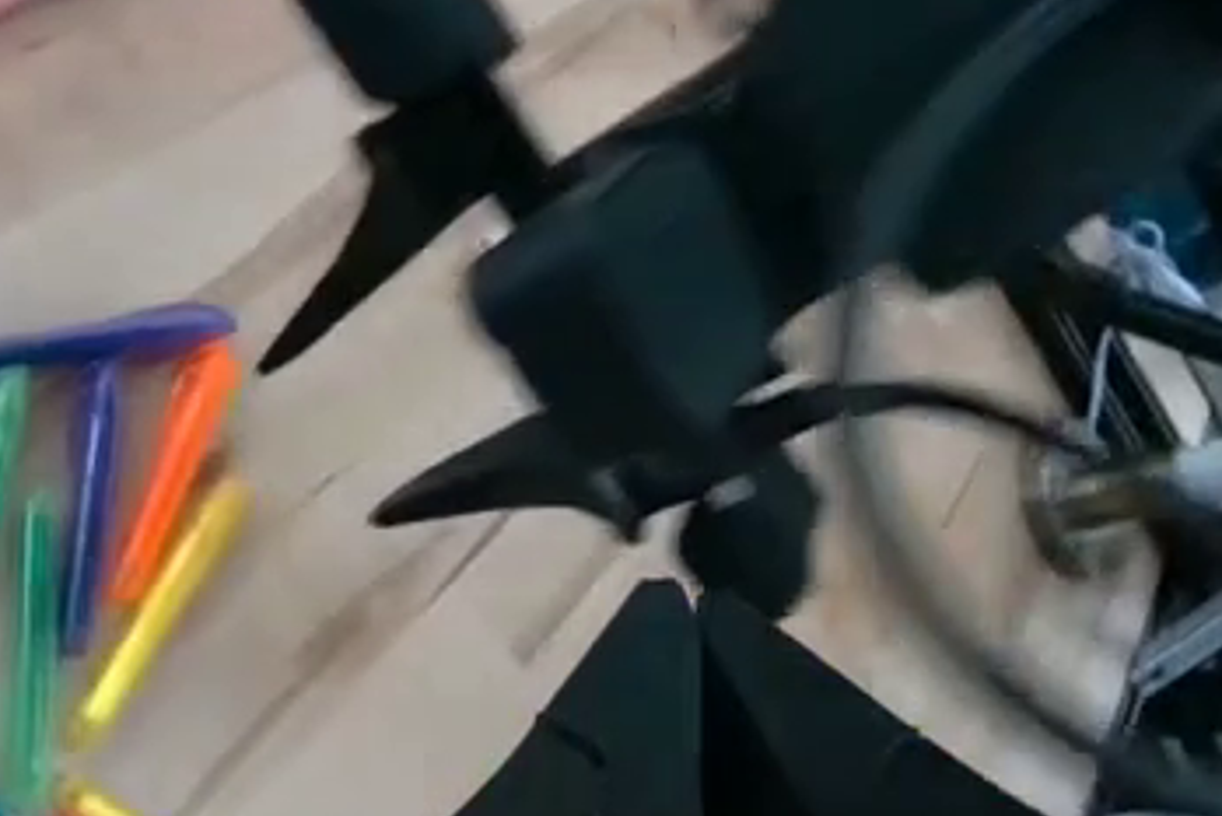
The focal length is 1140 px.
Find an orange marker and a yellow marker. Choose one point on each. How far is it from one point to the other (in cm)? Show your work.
Orange marker: at (208, 379), depth ≈ 35.7 cm
Yellow marker: at (215, 523), depth ≈ 34.6 cm
Offset across the image ≈ 4.5 cm
Depth offset = 35.7 − 34.6 = 1.1 cm
Distance = √(offset across the image² + depth offset²) = √(4.5² + 1.1²) = 4.6 cm
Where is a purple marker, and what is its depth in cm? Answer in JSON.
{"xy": [159, 330], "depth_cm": 35.0}
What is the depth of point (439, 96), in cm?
24.8
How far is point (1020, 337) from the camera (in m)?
0.71
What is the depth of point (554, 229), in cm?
20.2
